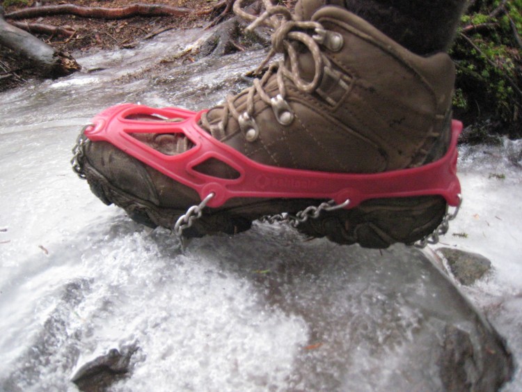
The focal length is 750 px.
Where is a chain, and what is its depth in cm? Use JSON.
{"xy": [303, 214], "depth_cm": 59.5}
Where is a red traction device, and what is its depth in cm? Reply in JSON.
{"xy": [263, 173], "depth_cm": 58.3}
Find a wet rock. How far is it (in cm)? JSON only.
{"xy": [465, 264], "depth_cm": 69.9}
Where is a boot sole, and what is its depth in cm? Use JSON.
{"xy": [329, 225], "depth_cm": 60.2}
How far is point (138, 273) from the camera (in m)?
0.623
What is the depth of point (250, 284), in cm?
61.7
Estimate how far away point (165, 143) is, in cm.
61.4
